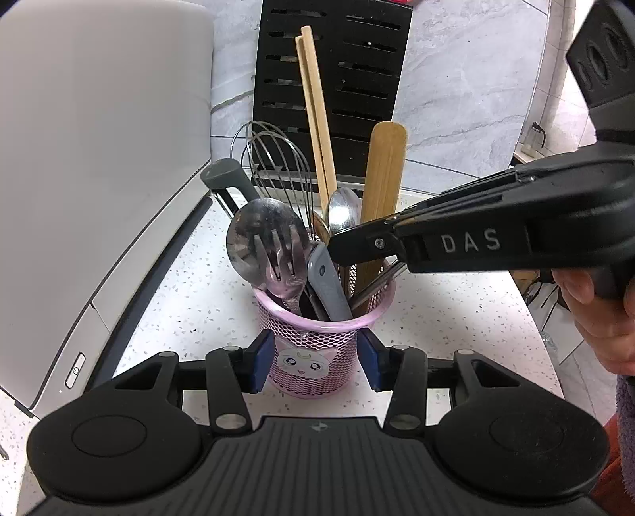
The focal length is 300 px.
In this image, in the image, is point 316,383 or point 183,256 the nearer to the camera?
point 316,383

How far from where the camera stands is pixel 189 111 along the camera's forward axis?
10.79 inches

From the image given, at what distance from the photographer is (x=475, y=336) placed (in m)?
0.269

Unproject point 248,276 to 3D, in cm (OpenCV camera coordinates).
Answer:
(-3.3, 0.6, 14.0)

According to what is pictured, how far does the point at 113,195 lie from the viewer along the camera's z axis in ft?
0.587

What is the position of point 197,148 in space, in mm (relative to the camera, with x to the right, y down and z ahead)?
(-147, -142, 322)

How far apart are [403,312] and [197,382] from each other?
0.232 metres

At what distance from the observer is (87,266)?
160 millimetres

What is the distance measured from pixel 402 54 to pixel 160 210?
0.300 meters

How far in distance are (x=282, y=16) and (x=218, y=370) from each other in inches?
12.90

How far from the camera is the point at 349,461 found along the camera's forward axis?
0.160 ft

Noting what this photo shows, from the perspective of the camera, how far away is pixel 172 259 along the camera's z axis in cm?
29.9

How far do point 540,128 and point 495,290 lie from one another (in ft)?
4.665

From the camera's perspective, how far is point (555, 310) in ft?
3.320

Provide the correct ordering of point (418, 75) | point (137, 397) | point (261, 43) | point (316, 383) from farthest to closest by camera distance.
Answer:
point (418, 75) → point (261, 43) → point (316, 383) → point (137, 397)

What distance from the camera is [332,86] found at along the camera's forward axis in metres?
0.281

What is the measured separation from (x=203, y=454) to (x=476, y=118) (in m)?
0.442

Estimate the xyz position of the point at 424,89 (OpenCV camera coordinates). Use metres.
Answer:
(0.137, -0.225, 0.316)

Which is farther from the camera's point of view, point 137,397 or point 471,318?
point 471,318

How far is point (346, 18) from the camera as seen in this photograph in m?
0.229

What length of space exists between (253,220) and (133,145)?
0.524 ft

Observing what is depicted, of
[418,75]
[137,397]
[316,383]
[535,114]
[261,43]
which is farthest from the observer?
[535,114]

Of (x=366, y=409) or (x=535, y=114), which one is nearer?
(x=366, y=409)
